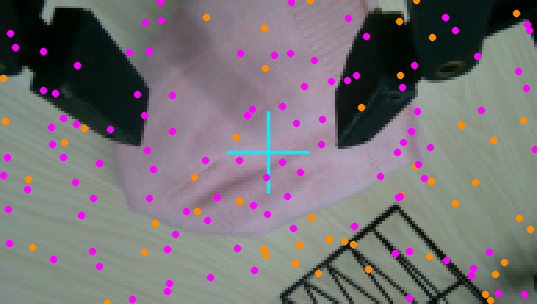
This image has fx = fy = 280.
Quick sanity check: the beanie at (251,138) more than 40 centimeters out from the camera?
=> Nope
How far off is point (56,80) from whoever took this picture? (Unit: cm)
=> 6.3 centimeters
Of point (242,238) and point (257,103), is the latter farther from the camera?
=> Nope
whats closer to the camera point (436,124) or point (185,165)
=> Point (185,165)
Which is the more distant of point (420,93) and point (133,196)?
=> Point (420,93)
